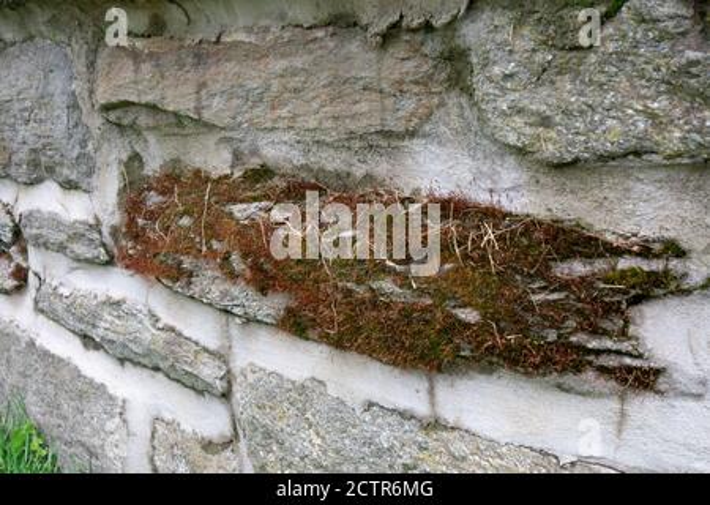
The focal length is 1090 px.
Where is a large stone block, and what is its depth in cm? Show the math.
Pixel: (357, 436)
Edge pixels: (237, 414), (594, 467)
Span in pixels = sqrt((594 - 237)**2 + (467 - 414)**2) = 361 px
Actual span ~ 41.6 cm
Distance = focal length * actual span / span in pixels = 1090 * 41.6 / 361 = 125.6 cm
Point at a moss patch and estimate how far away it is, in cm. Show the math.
Pixel: (426, 321)
Edge pixels: (123, 226), (672, 288)
Span in pixels = sqrt((672 - 123)**2 + (288 - 226)**2) = 552 px
Actual span ~ 57.7 cm
Distance = focal length * actual span / span in pixels = 1090 * 57.7 / 552 = 113.9 cm
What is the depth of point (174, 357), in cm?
139.5
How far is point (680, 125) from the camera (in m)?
1.007
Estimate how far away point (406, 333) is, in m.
1.157
